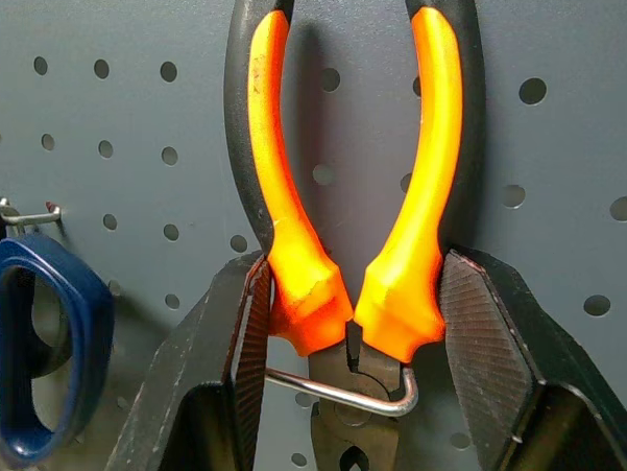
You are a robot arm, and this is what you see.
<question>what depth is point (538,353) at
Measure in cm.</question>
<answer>6.2 cm</answer>
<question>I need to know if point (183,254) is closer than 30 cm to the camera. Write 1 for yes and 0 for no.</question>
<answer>1</answer>
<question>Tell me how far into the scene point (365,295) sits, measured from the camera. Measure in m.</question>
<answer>0.091 m</answer>
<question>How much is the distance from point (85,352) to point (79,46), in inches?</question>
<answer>3.6 in</answer>
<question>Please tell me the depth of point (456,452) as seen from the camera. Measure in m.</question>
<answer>0.121 m</answer>
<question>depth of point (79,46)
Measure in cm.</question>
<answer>12.6 cm</answer>
